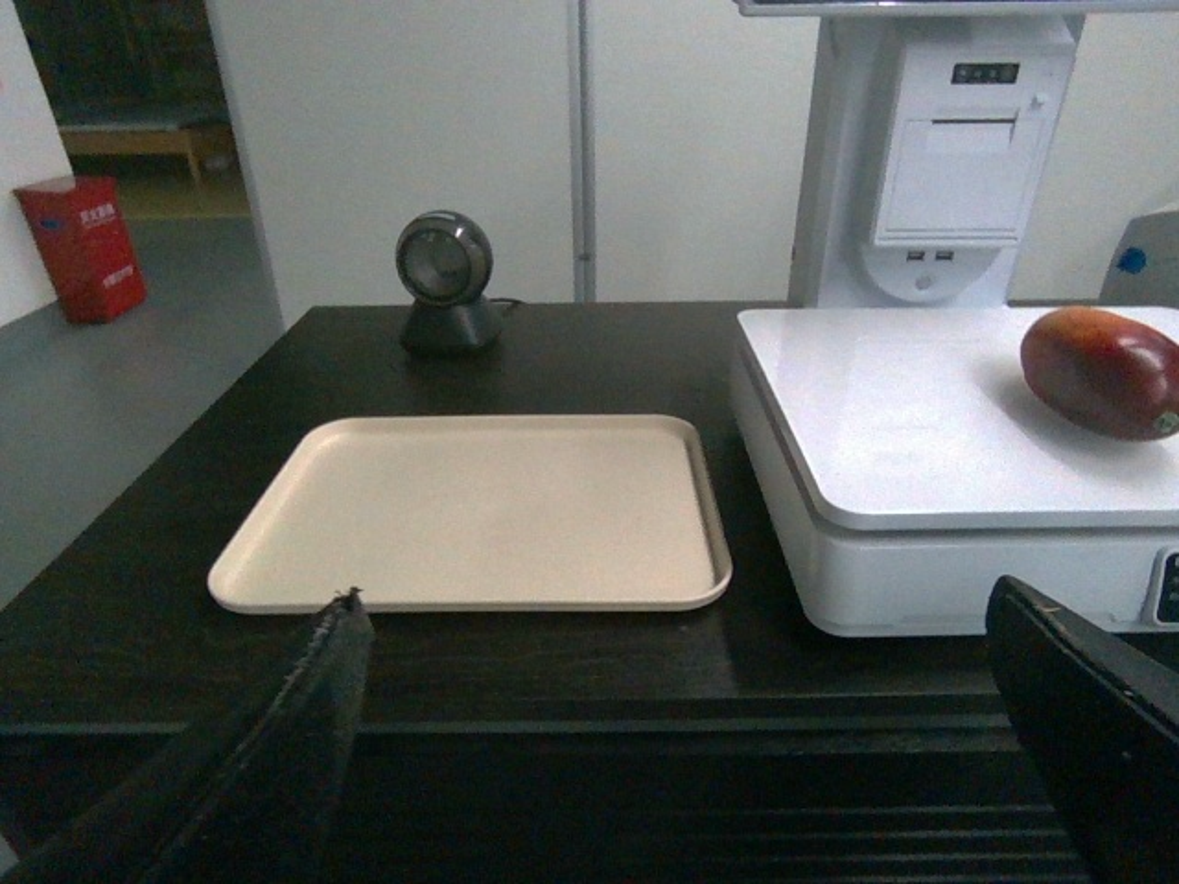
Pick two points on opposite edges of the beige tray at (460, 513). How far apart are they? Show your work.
Physical size: about 30.2 cm
Edge pixels: (248, 516), (714, 511)
Apparent size = sqrt((714 - 248)^2 + (516 - 511)^2) = 466 px
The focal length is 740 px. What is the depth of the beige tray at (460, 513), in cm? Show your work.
Depth = focal length * physical size / apparent size = 740 * 30.2 / 466 = 48.0 cm
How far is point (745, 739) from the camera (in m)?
0.37
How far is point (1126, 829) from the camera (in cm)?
7.7
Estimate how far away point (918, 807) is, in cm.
39.3
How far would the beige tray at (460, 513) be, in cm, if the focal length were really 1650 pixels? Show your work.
Depth = focal length * physical size / apparent size = 1650 * 30.2 / 466 = 106.9 cm
